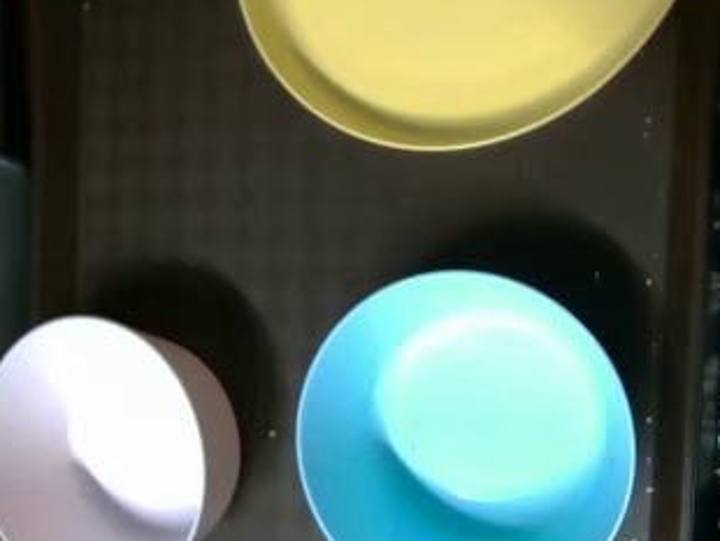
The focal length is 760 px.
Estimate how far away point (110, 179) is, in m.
0.356
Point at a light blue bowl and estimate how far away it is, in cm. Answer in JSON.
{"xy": [463, 414], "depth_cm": 29.9}
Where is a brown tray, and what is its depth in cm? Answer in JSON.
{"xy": [231, 217], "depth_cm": 33.6}
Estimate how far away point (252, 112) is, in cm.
33.0
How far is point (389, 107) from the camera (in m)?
0.305
